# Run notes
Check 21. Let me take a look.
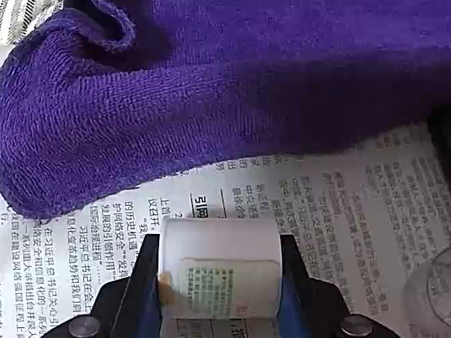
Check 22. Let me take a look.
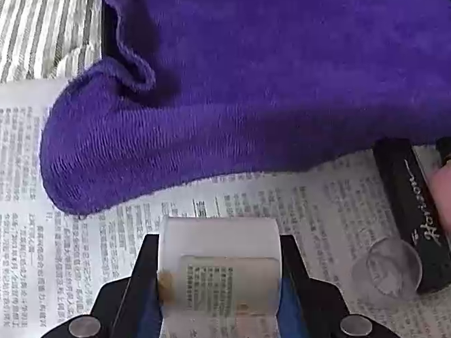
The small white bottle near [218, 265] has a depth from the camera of 9.7 cm.
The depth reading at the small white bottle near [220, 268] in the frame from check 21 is 9.7 cm.
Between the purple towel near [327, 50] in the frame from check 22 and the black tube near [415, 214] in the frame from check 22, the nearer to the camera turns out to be the black tube.
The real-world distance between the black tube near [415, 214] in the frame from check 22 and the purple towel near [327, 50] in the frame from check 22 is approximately 11.0 cm.
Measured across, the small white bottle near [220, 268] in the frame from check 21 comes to 3.0 cm.
